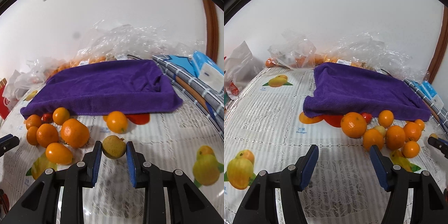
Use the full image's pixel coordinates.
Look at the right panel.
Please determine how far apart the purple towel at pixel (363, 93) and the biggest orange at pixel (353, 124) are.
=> Approximately 15 centimetres.
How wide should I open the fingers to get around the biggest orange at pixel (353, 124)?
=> Best guess: 4 centimetres.
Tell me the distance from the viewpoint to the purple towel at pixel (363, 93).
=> The depth is 28 centimetres.
